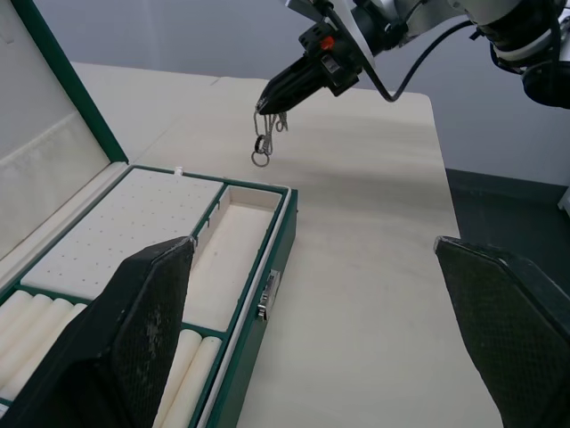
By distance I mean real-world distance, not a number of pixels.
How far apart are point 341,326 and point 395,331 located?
4.1 cm

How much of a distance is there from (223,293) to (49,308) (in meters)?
0.108

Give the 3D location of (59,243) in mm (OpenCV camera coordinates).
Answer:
(-167, 23, 255)

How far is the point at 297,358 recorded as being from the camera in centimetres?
25.1

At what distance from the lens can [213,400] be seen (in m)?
0.175

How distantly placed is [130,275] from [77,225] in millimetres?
238

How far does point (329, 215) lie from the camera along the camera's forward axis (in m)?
0.371

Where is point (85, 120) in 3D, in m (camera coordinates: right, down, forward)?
(-0.183, -0.084, 0.318)

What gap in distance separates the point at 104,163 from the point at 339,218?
24.0cm

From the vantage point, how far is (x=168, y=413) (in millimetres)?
173

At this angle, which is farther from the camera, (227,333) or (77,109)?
(77,109)

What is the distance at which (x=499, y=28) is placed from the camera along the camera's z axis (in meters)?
0.289

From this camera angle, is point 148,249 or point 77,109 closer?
point 148,249

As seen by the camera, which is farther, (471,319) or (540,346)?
(471,319)

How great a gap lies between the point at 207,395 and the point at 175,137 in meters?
0.392

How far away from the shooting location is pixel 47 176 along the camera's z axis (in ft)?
0.928

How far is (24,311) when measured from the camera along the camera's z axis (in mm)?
215

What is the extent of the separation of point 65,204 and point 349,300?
25.4 centimetres

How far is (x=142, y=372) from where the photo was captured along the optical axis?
6.5cm

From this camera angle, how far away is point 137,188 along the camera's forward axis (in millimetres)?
308

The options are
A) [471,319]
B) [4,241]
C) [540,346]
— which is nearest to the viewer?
[540,346]

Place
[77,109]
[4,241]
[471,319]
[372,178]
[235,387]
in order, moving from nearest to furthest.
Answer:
[471,319], [235,387], [4,241], [77,109], [372,178]

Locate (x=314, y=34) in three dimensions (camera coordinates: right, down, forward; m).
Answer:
(0.025, -0.154, 0.302)
